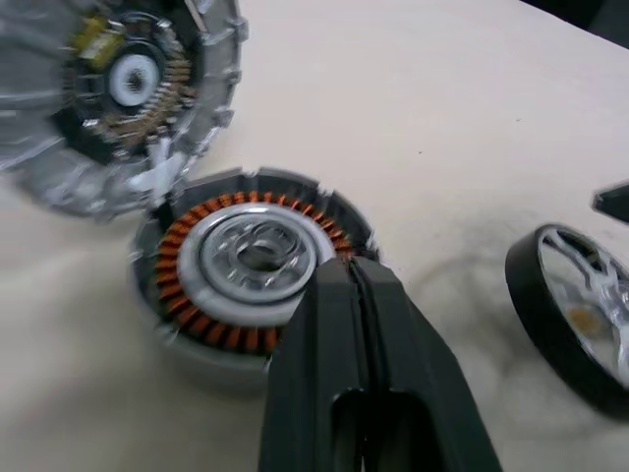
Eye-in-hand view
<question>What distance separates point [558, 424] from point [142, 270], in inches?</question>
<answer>6.7 inches</answer>
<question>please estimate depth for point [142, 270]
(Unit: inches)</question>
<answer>Estimated at 5.5 inches.</answer>
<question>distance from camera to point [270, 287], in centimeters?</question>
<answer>Point [270, 287] sits about 14.6 centimeters away.</answer>
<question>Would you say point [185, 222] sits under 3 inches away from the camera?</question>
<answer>No.</answer>
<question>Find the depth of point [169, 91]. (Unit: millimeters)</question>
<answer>Somewhere near 136 millimeters.</answer>
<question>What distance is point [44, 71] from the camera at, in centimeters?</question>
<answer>I'd say 9.6 centimeters.</answer>
